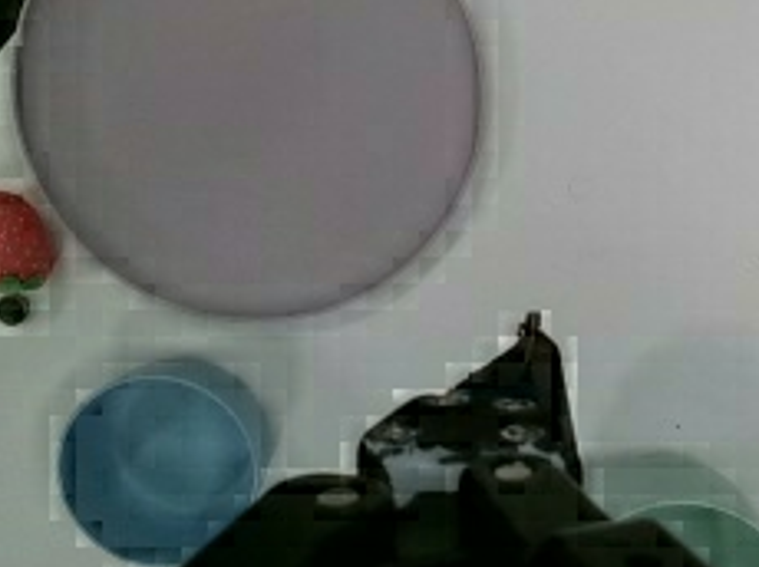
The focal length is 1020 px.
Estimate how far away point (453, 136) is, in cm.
50.2
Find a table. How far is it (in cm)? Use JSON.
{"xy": [711, 74], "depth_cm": 51.0}
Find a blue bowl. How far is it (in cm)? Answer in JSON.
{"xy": [153, 459], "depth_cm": 49.7}
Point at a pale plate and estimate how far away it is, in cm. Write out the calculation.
Location: (249, 80)
Endpoints: (14, 84), (480, 84)
Size in pixels = 480 - 14 = 466 px
Real size ≈ 22.2 cm
Depth = focal length × real size / size in pixels = 1020 × 22.2 / 466 = 48.6 cm
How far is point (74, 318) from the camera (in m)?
0.499
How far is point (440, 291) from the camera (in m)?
0.501
